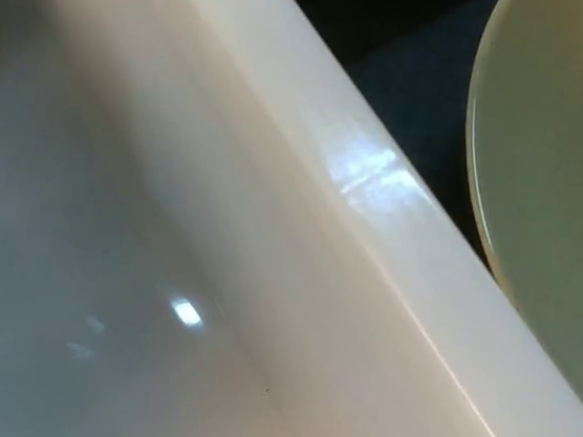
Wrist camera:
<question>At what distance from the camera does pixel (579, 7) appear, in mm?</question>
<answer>about 301 millimetres</answer>
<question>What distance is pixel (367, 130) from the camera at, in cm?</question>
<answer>about 20.3 centimetres</answer>
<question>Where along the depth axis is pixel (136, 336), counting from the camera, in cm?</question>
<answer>about 32.5 centimetres</answer>
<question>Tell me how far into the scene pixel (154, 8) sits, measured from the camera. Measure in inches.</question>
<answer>about 9.2 inches</answer>
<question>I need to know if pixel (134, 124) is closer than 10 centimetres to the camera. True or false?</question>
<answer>false</answer>
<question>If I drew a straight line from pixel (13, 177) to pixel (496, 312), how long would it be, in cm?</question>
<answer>about 20.8 centimetres</answer>
